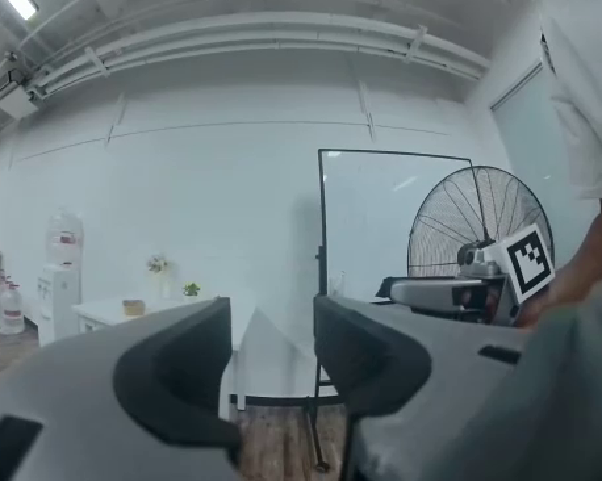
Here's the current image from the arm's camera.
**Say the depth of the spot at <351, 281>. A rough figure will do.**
1.09 meters

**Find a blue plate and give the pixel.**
not found

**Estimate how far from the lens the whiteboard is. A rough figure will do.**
1.16 meters

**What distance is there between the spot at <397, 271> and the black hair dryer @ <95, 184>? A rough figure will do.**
no black hair dryer visible

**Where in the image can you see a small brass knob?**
not in view

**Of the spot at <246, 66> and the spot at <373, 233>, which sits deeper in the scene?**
the spot at <246, 66>

